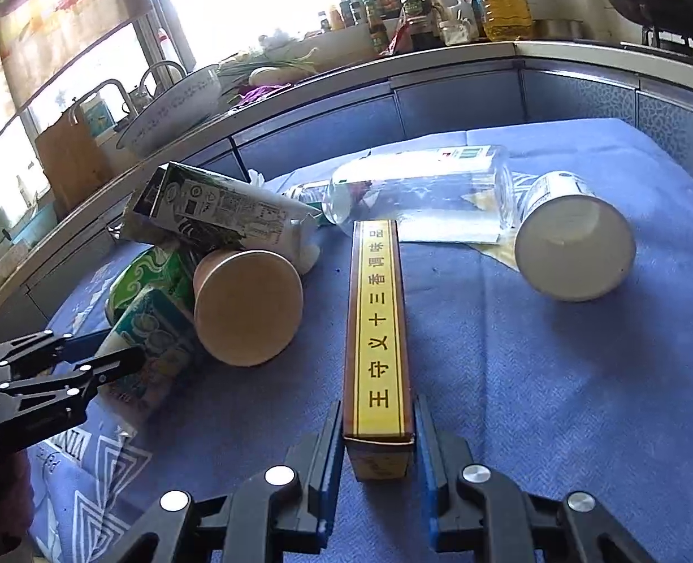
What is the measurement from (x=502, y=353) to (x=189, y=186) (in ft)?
0.745

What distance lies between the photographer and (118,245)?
700 mm

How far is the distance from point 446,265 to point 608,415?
0.144 meters

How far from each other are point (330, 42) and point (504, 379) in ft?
4.206

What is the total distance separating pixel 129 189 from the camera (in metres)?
0.677

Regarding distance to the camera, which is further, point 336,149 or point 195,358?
point 336,149

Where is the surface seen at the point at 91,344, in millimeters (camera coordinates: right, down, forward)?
(-196, 40, 209)

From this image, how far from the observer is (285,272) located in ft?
0.670

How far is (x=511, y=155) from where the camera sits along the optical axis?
1.025 ft

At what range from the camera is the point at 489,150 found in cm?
20.2

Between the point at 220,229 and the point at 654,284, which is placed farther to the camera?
the point at 220,229

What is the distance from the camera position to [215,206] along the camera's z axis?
0.740 ft

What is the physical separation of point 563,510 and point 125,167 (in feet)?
4.661

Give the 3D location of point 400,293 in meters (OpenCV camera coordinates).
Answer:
(0.023, 0.005, 0.145)

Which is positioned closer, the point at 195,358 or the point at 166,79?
the point at 195,358

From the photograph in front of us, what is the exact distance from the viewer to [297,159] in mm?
760

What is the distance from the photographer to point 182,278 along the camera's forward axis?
0.903 feet

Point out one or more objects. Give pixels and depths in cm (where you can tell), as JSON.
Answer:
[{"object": "tissue pack", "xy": [155, 347], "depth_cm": 21.0}, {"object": "blue tablecloth", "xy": [601, 392], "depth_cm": 12.6}, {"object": "kitchen counter", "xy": [488, 53], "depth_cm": 69.3}, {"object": "white cup", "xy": [576, 248], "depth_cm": 15.3}, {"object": "clear plastic bottle", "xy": [426, 189]}]
